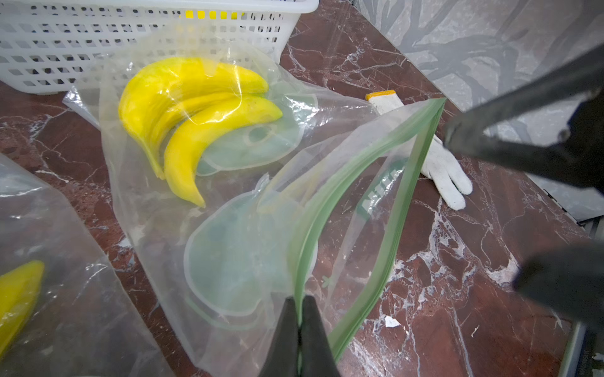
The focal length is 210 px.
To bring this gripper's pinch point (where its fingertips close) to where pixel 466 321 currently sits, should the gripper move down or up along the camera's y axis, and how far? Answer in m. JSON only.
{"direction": "down", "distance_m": 0.084}

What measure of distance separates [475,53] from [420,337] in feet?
1.765

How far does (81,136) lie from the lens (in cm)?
20.9

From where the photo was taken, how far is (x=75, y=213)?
17.9 centimetres

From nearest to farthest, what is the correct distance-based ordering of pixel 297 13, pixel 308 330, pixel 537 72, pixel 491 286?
1. pixel 308 330
2. pixel 297 13
3. pixel 491 286
4. pixel 537 72

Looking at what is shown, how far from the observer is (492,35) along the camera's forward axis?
1.387 feet

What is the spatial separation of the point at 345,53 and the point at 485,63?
30.3 centimetres

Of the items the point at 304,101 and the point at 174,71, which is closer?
the point at 174,71

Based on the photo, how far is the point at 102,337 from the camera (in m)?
0.147

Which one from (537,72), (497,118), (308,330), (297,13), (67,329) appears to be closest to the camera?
(308,330)

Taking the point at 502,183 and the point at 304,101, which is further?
the point at 502,183

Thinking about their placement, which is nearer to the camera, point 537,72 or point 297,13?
point 297,13

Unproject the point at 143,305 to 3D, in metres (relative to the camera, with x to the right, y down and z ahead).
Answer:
(-0.122, 0.086, 0.164)

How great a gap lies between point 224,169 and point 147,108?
0.079 meters

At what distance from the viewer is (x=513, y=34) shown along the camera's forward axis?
0.400m

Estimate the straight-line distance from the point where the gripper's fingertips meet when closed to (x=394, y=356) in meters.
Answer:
0.160

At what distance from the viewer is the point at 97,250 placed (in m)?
0.171

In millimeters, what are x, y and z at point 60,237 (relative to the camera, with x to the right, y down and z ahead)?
(-193, 38, 169)

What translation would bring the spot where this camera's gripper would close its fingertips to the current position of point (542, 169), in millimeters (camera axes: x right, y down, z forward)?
(122, -59, 11)

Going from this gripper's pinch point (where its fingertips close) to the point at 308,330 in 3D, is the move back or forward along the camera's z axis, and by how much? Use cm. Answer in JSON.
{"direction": "back", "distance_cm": 2.2}

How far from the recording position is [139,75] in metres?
0.179

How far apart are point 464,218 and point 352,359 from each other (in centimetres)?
23.6

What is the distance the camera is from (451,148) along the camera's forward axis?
10.7 cm

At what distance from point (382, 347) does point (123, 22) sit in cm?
36.5

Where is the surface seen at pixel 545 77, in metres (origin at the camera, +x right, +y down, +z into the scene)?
(0.099, -0.042, 0.085)

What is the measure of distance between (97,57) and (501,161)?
340mm

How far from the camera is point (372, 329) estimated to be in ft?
0.651
